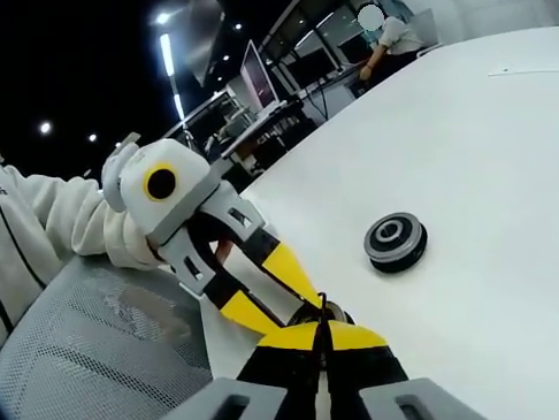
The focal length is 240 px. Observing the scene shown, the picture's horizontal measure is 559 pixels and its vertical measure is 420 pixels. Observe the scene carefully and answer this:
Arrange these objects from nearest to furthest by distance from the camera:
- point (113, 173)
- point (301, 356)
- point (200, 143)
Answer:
point (301, 356) → point (113, 173) → point (200, 143)

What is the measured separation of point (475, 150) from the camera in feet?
0.55

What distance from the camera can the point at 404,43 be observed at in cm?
141.7

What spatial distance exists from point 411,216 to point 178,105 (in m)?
5.26

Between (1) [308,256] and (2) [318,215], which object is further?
(2) [318,215]

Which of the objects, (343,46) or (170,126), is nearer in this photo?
(343,46)

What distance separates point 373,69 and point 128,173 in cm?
194.1

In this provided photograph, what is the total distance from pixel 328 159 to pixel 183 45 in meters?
0.90

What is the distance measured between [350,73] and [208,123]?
2924mm

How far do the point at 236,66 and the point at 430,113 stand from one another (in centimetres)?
513.6

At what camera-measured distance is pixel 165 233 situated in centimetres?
17.8

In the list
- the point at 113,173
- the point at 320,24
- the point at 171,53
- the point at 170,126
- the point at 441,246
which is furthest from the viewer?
the point at 170,126

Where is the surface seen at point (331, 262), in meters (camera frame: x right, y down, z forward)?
(0.042, 0.044, 0.194)

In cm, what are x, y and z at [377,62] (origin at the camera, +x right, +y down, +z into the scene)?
(71.8, -114.6, 151.9)

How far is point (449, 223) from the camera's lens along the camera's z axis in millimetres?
138

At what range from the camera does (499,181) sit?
0.410 ft

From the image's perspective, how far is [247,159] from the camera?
4.04m

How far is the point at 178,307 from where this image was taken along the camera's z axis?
297mm

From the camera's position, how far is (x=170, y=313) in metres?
0.28

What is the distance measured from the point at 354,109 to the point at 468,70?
1.037ft

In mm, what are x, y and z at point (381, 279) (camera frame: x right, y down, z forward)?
(67, 47, 147)

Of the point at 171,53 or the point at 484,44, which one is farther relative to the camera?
the point at 171,53

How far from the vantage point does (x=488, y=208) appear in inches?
4.71
